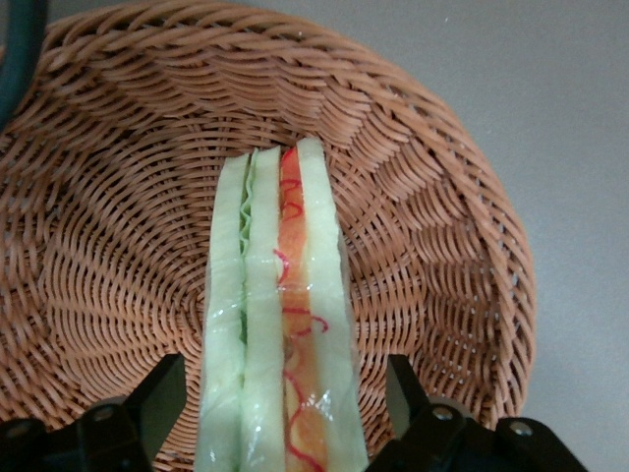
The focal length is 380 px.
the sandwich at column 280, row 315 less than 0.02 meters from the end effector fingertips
nope

